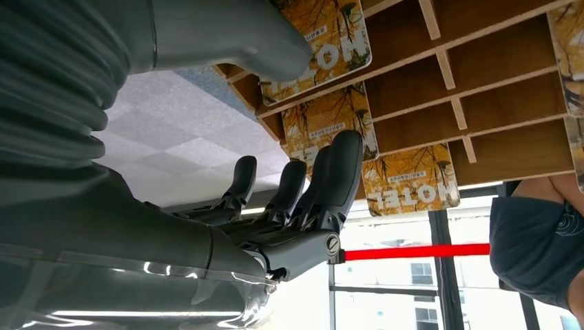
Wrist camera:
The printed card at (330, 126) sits 5.5 inches from the camera.
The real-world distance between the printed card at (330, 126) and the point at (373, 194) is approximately 1.7 inches.
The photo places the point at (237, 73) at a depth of 5.0 inches.
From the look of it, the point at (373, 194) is 6.1 inches from the camera.
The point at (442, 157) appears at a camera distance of 5.4 inches.
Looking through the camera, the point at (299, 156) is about 5.8 inches away.
